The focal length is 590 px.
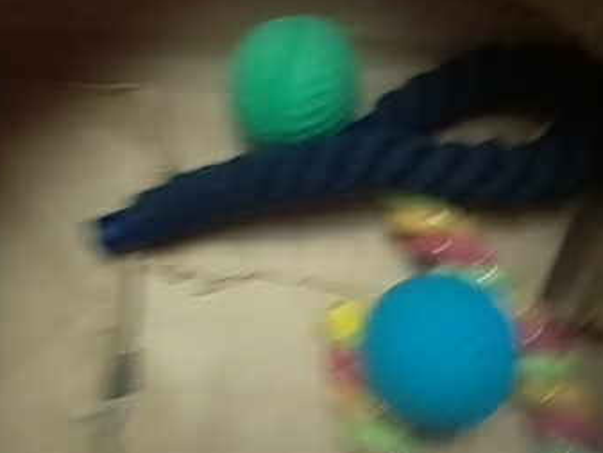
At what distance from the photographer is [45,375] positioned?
18.4cm

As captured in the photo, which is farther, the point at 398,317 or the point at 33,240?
the point at 33,240

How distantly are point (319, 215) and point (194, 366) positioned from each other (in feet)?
0.211

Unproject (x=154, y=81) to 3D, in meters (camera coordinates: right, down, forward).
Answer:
(-0.052, -0.051, 0.214)

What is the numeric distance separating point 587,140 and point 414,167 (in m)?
0.052

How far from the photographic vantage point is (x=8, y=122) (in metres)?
0.211

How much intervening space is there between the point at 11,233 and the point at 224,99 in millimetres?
87

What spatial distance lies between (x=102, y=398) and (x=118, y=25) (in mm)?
131

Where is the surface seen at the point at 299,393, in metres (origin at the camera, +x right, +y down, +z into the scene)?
(0.000, 0.052, 0.183)

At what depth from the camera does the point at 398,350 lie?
0.153 m

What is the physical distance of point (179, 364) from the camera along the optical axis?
186 mm

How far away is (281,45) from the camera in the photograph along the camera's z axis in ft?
0.576

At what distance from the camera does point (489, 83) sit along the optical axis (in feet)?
0.628

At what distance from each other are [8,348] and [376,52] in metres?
0.158

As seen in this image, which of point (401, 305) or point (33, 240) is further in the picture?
point (33, 240)

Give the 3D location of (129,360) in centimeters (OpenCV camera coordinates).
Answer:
(-5.6, 4.3, 18.5)

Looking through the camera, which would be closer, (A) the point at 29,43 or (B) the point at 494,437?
(B) the point at 494,437

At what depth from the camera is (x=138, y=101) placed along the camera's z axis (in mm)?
212

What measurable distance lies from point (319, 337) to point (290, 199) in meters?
0.046

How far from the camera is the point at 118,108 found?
0.695 ft

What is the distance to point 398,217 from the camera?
18.5 cm
